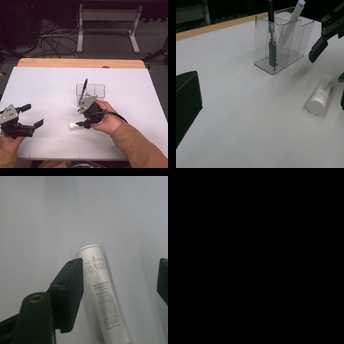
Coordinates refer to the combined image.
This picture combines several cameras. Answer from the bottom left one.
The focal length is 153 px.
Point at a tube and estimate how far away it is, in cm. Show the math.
Position in the image: (103, 293)
Edge pixels: (93, 298), (115, 292)
Apparent size = sqrt((115 - 93)^2 + (298 - 292)^2) = 23 px
Physical size ≈ 1.9 cm
Distance from the camera = focal length * physical size / apparent size = 153 * 1.9 / 23 = 12.6 cm
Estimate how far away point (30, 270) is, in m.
0.15
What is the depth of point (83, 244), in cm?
16.9
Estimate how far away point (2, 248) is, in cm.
15.7
